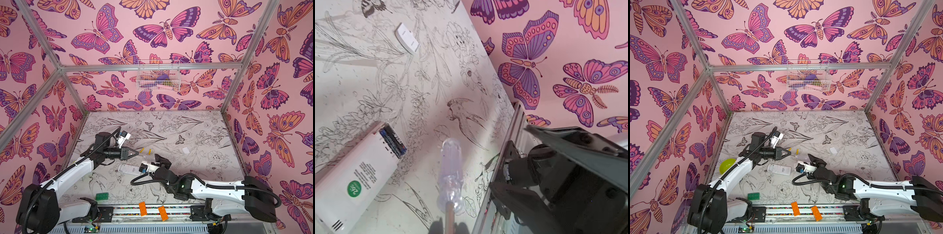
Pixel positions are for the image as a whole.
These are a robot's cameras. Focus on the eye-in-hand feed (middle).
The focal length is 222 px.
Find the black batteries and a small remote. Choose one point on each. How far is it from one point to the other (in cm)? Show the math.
Black batteries: at (393, 140), depth ~ 29.8 cm
Small remote: at (353, 182), depth ~ 23.6 cm
Offset in the image plane ~ 4.4 cm
Depth offset = 29.8 - 23.6 = 6.2 cm
Distance = sqrt(offset in the image plane**2 + depth offset**2) = sqrt(4.4**2 + 6.2**2) = 7.6 cm
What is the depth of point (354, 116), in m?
0.280
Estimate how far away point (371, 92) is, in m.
0.310
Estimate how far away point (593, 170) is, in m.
0.157
